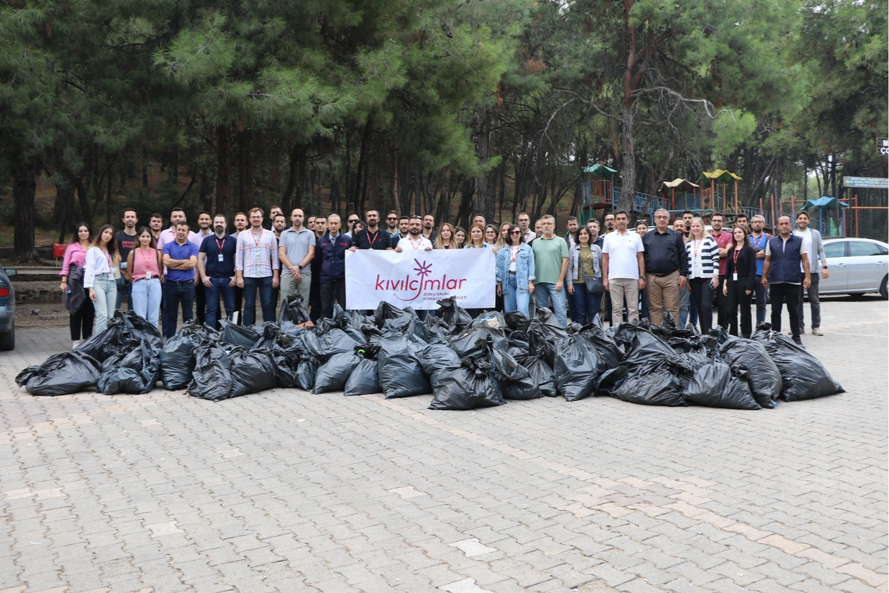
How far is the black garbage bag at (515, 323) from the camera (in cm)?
966.4
